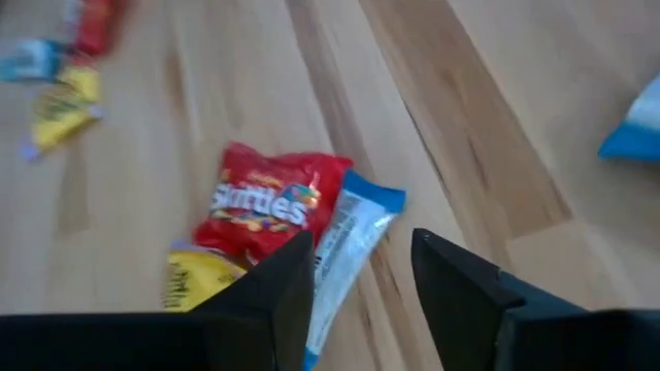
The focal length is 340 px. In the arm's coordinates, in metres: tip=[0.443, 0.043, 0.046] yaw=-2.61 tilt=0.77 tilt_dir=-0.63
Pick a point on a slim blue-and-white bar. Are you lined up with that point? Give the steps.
Slim blue-and-white bar: pixel (345, 240)
Spot straight below the gripper: (400, 259)
Error right in the picture ≈ -0.019 m
Error up in the picture ≈ 0.007 m
Picture right, in the arm's axes = (cos(yaw), sin(yaw)) = (cos(-2.61), sin(-2.61)) = (-0.862, -0.507)
Picture up, in the arm's axes = (-sin(yaw), cos(yaw)) = (0.507, -0.862)
Move = error right · picture right + error up · picture up = -0.019 · (-0.862, -0.507) + 0.007 · (0.507, -0.862) = (0.020, 0.004) m
New position = tip + move = (0.443, 0.043) + (0.020, 0.004) = (0.463, 0.047) m
Length of the move = √(0.020² + 0.004²) = 0.02040 m
Lined up (within 0.02 m)? 0.02040 ≥ 0.02, so no
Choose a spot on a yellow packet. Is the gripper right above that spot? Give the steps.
Yellow packet: pixel (202, 279)
Spot straight below the gripper: (400, 259)
Error right in the picture ≈ -0.088 m
Error up in the picture ≈ -0.008 m
Picture right, in the arm's axes = (cos(yaw), sin(yaw)) = (cos(-2.61), sin(-2.61)) = (-0.862, -0.507)
Picture up, in the arm's axes = (-sin(yaw), cos(yaw)) = (0.507, -0.862)
Move = error right · picture right + error up · picture up = -0.088 · (-0.862, -0.507) + (-0.008) · (0.507, -0.862) = (0.072, 0.052) m
New position = tip + move = (0.443, 0.043) + (0.072, 0.052) = (0.515, 0.095) m
Length of the move = √(0.072² + 0.052²) = 0.089 m
Lined up (within 0.02 m)? 0.089 ≥ 0.02, so no
